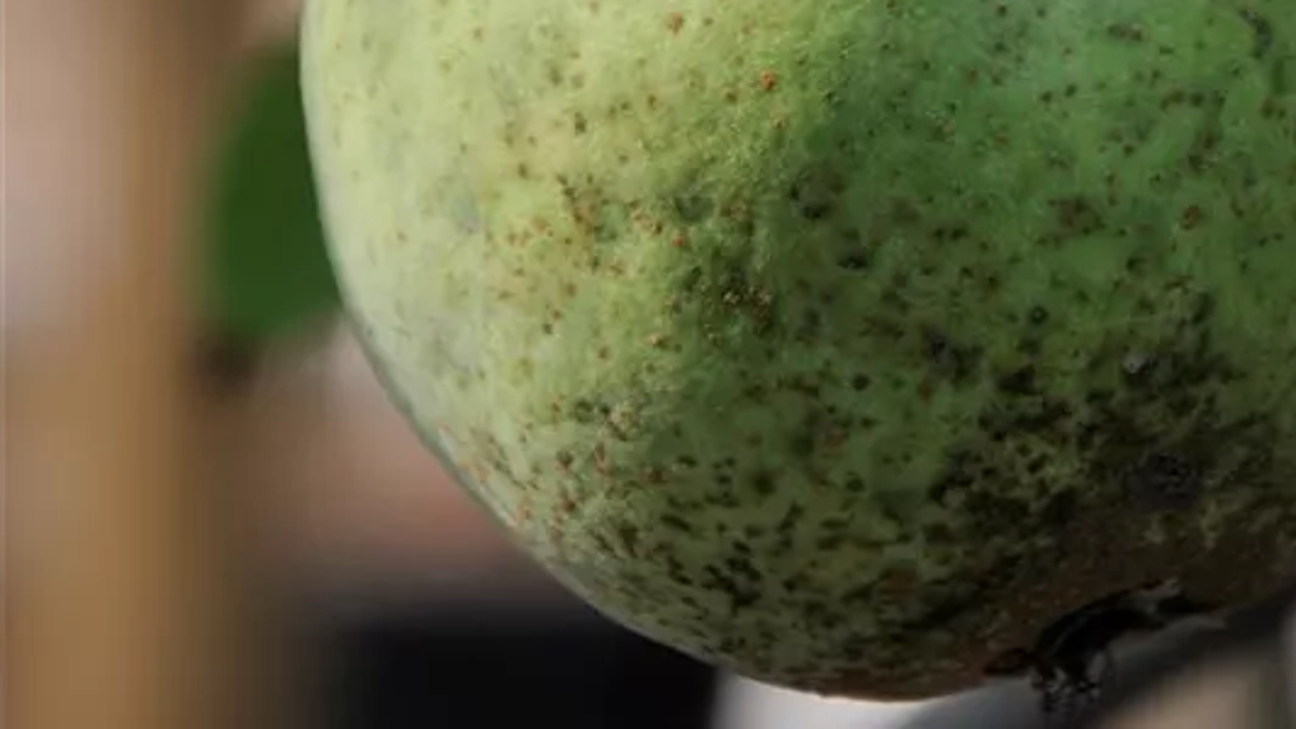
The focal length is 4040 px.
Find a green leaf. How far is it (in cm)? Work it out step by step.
Location: (264, 215)
Opposite edges: (264, 342), (266, 49)
Apparent span = sqrt((266 - 264)^2 + (342 - 49)^2) = 293 px
True span ≈ 2.5 cm
Distance from the camera = focal length * true span / apparent span = 4040 * 2.5 / 293 = 34.5 cm
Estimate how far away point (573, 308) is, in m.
0.227
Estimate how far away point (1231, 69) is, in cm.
22.6
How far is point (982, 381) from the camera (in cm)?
22.3
